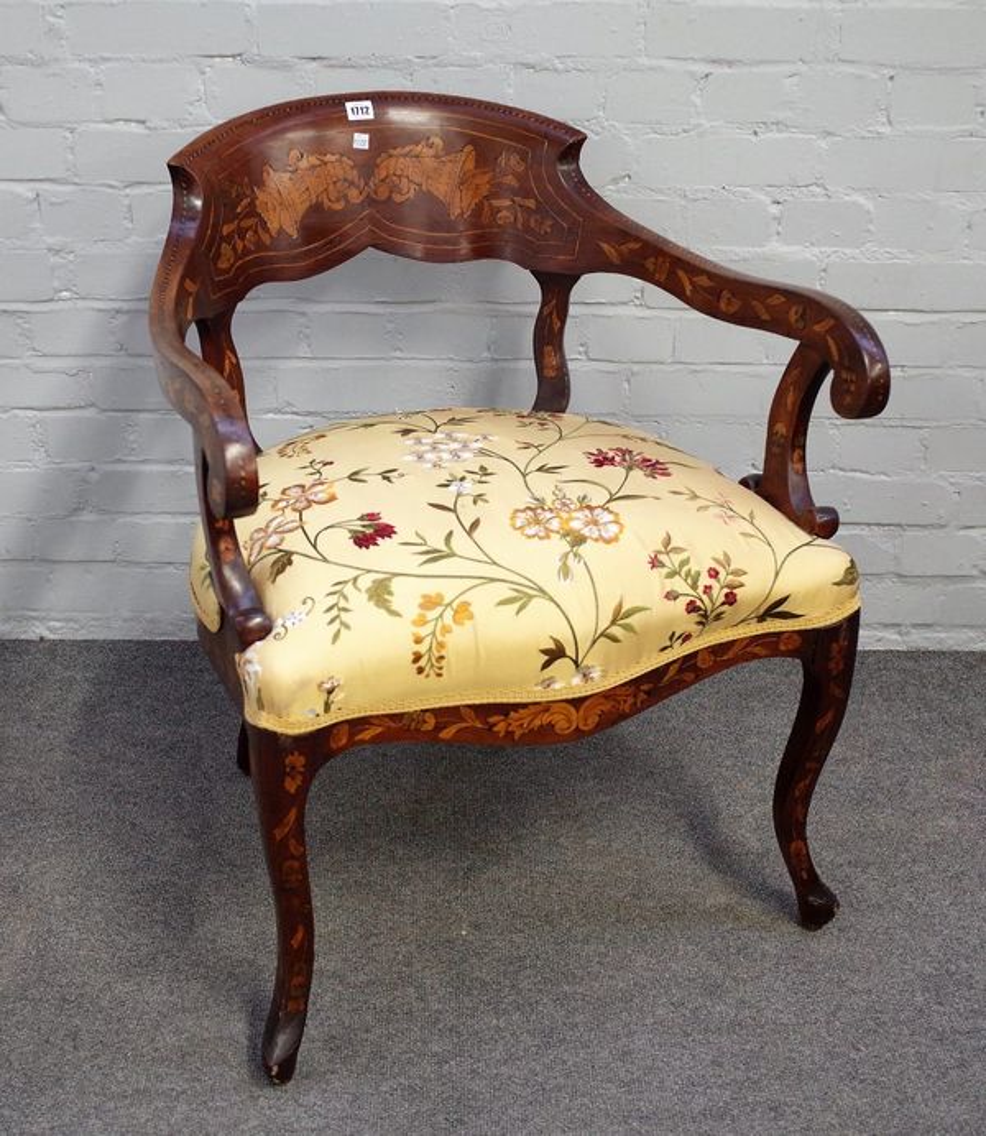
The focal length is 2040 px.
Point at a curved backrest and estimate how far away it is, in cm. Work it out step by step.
Location: (373, 188)
Endpoints: (176, 207), (577, 171)
Span in pixels = √((577 - 176)² + (207 - 171)²) = 403 px
Actual span ≈ 40.9 cm
Depth = focal length × actual span / span in pixels = 2040 × 40.9 / 403 = 207.0 cm
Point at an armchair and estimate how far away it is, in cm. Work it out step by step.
Location: (479, 495)
Endpoints: (257, 117), (807, 923)
Span in pixels = √((807 - 257)² + (923 - 117)²) = 976 px
Actual span ≈ 88.1 cm
Depth = focal length × actual span / span in pixels = 2040 × 88.1 / 976 = 184.1 cm
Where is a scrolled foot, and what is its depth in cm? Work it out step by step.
Location: (281, 1046)
Endpoints: (275, 1084), (288, 1015)
Span in pixels = √((288 - 275)² + (1084 - 1015)²) = 70 px
Actual span ≈ 6.3 cm
Depth = focal length × actual span / span in pixels = 2040 × 6.3 / 70 = 183.6 cm
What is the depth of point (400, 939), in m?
2.024
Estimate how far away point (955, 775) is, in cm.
229.6
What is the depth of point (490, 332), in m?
2.365
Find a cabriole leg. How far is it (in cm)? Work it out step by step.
Location: (290, 886)
Endpoints: (276, 735), (290, 1077)
Span in pixels = √((290 - 276)² + (1077 - 735)²) = 342 px
Actual span ≈ 29.7 cm
Depth = focal length × actual span / span in pixels = 2040 × 29.7 / 342 = 177.2 cm
